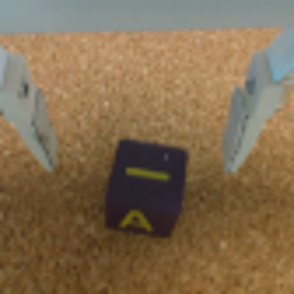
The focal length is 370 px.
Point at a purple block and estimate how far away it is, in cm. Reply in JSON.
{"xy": [145, 187], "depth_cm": 16.6}
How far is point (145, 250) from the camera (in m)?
0.187
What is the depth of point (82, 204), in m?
0.197
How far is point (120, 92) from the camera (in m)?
0.243
